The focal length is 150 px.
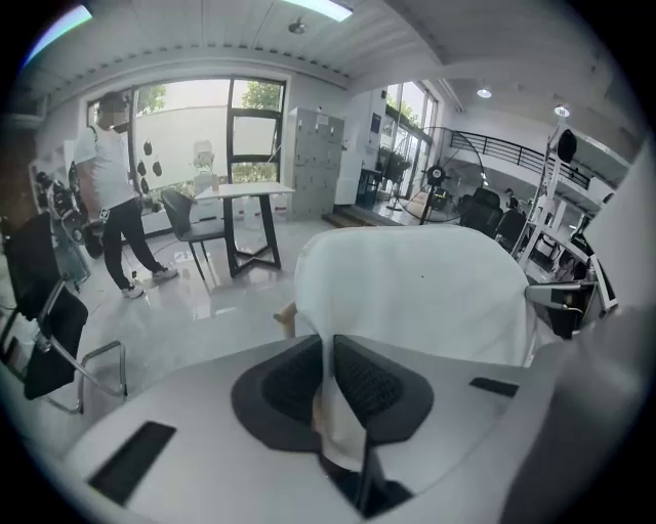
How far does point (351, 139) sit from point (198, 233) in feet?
11.392

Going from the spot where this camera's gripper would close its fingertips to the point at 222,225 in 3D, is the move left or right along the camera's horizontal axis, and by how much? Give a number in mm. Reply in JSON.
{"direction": "left", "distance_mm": 1105}

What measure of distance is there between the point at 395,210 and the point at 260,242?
3.557 m

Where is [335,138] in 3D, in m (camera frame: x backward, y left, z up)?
(-2.719, -0.133, 2.426)

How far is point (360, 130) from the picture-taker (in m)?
3.389

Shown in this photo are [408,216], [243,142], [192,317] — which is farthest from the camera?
[408,216]

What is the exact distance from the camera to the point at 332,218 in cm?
332.6

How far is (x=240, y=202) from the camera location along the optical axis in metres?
2.575

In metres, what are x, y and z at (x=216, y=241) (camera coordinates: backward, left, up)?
(-2.182, 1.798, 0.269)

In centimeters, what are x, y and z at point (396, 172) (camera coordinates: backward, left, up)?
(-445.5, -216.3, 276.6)

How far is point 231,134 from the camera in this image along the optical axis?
2293 mm

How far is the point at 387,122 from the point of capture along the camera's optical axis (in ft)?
12.611

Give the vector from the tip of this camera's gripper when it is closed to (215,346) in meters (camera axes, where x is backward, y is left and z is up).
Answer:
(-0.784, 0.828, -0.591)

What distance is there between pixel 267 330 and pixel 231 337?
281 mm

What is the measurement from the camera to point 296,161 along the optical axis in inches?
101.55

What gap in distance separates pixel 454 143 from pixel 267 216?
969.1 cm

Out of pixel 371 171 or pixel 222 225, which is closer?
pixel 222 225

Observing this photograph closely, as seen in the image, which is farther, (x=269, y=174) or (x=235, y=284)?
(x=269, y=174)

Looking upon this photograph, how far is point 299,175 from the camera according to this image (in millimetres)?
2767

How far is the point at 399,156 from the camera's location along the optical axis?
4389 millimetres

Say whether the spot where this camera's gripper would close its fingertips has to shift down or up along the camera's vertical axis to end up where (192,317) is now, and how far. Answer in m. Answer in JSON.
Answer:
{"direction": "down", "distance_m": 0.461}

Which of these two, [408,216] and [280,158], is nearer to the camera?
[280,158]

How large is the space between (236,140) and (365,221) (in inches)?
123.01

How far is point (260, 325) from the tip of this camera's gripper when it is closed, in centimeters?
124.7

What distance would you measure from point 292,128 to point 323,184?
50.13 inches

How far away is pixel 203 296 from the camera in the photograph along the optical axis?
1.248 metres

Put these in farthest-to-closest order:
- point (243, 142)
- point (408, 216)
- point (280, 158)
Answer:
1. point (408, 216)
2. point (280, 158)
3. point (243, 142)
